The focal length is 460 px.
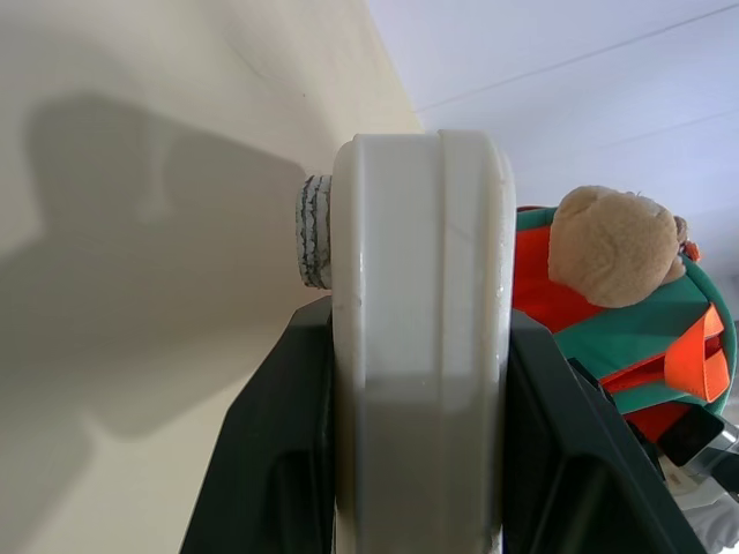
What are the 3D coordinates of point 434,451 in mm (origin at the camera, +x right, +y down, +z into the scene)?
(10, 26, 68)

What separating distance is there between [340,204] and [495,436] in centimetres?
4.2

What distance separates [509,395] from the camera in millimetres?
68

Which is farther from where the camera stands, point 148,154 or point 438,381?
point 148,154

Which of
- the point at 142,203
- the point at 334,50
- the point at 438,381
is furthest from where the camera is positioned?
the point at 334,50

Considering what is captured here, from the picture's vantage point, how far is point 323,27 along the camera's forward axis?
34.1 cm

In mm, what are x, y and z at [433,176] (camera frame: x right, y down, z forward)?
(10, -15, 68)

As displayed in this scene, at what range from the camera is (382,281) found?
6.7 centimetres

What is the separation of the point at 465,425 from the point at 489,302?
1.9cm

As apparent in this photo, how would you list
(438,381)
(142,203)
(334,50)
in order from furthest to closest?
(334,50)
(142,203)
(438,381)

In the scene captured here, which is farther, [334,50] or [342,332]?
[334,50]

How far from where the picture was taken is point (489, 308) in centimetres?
6.7

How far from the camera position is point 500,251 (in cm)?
6.7

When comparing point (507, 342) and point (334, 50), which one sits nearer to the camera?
point (507, 342)

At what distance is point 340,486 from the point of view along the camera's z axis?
0.070m

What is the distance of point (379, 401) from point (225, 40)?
0.669 feet

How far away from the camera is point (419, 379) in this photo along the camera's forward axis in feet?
0.220

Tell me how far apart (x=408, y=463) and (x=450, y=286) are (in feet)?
0.090

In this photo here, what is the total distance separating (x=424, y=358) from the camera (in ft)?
0.220

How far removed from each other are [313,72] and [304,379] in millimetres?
288

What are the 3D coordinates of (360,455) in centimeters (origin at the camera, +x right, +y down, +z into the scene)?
(-0.1, 2.7, 6.8)

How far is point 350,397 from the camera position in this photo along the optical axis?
0.068 meters
